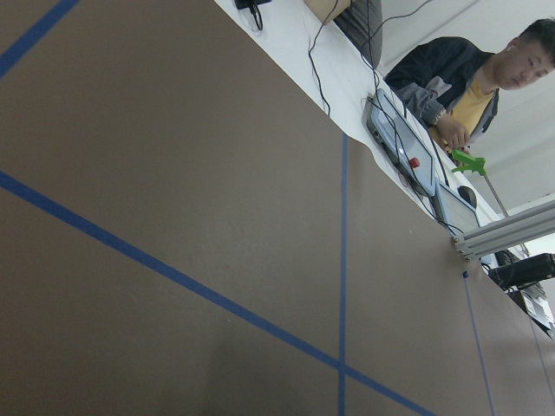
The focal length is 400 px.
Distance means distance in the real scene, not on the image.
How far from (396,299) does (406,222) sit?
187 mm

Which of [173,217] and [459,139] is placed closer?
[173,217]

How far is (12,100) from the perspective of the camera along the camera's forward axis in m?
0.29

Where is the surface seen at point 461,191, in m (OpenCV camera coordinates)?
(0.670, -0.067, 1.471)

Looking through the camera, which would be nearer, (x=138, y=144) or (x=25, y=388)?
(x=25, y=388)

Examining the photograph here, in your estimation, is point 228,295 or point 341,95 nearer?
point 228,295

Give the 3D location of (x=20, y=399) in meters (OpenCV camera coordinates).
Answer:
(-0.145, 0.107, 0.225)

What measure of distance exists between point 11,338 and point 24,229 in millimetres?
69

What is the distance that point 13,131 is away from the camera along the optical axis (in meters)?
0.28

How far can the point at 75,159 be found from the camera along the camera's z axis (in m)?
0.31

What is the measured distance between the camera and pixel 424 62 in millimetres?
1639

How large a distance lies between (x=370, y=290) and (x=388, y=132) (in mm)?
662

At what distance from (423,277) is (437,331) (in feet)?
0.30

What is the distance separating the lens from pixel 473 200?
147.9 cm

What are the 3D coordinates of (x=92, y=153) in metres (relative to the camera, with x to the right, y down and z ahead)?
(-0.147, -0.045, 0.320)

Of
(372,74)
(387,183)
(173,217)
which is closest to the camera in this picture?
(173,217)

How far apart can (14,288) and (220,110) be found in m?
0.29

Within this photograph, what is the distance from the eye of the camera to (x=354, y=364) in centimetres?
45.5

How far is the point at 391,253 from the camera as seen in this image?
63.8 centimetres

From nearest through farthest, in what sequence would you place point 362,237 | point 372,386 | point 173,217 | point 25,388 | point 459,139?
point 25,388, point 173,217, point 372,386, point 362,237, point 459,139

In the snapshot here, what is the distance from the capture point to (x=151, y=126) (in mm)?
377

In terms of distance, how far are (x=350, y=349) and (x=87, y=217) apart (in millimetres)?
318

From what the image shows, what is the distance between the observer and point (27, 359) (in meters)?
0.23
